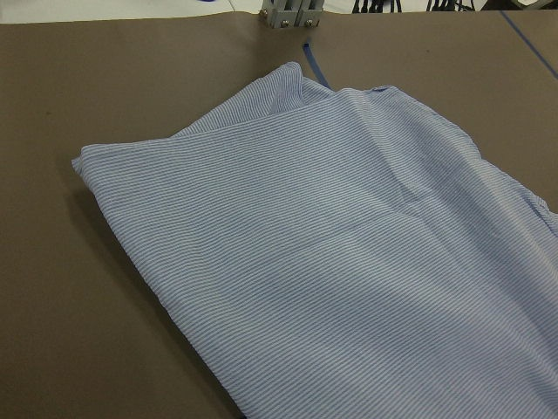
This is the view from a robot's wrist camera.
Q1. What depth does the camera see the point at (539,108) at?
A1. ~54.3 cm

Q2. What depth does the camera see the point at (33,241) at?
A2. ~28.8 cm

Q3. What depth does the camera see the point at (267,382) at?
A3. ~27.0 cm

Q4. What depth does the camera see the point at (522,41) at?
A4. ~62.8 cm

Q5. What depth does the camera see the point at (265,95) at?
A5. ~41.2 cm

